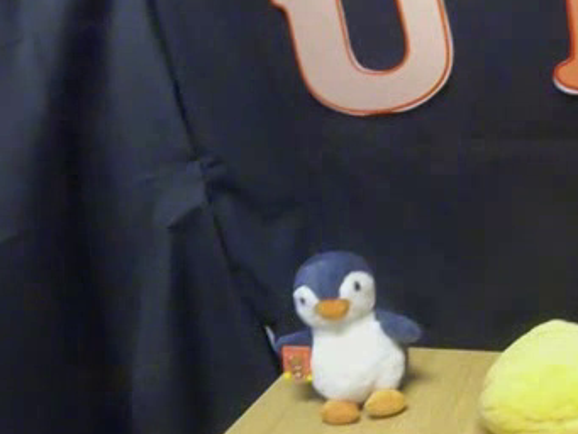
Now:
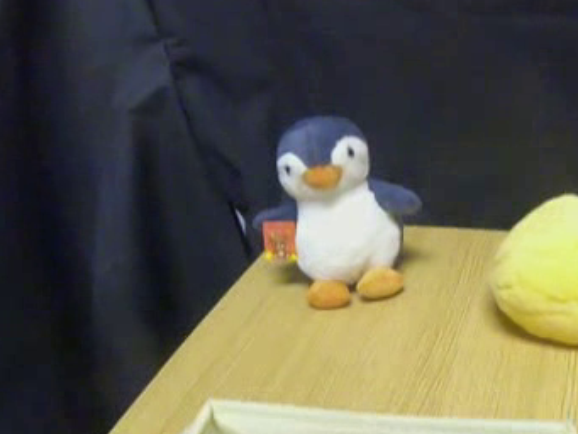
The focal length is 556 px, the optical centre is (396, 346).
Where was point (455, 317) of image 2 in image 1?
[450, 433]
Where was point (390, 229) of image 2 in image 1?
[394, 355]
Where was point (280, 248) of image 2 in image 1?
[297, 369]
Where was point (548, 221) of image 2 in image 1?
[529, 347]
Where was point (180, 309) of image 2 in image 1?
[209, 420]
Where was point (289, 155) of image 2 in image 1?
[303, 288]
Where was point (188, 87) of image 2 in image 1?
[222, 207]
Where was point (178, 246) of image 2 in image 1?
[212, 357]
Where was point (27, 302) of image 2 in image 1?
[70, 396]
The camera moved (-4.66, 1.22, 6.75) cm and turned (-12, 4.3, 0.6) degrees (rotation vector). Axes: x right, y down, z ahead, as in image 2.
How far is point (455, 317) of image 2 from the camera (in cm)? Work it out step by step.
Match in image 1: (450, 433)
Lens distortion: too large to triangulate
Depth: about 56.9 cm
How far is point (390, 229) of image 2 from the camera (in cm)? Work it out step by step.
Match in image 1: (394, 355)
Lens distortion: too large to triangulate
Depth: about 60.5 cm
